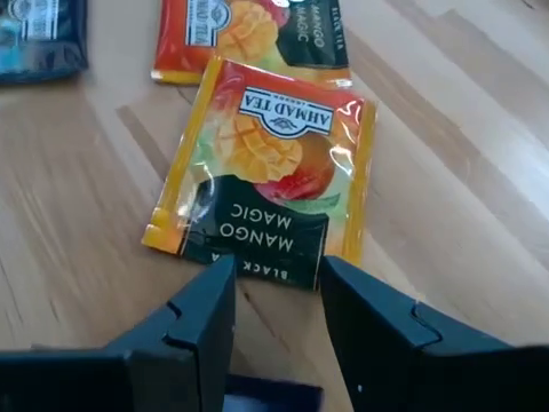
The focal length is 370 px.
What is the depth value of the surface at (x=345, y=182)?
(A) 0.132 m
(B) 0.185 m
(A) 0.132 m
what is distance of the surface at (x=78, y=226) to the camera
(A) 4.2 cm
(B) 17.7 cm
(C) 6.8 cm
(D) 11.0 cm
(D) 11.0 cm
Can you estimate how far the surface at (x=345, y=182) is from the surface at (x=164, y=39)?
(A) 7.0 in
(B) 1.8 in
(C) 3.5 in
(C) 3.5 in
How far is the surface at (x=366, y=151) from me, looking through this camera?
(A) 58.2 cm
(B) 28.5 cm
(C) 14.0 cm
(C) 14.0 cm
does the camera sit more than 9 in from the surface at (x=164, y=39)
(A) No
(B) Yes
(A) No
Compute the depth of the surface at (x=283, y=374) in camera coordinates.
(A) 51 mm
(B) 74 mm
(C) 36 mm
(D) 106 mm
(D) 106 mm
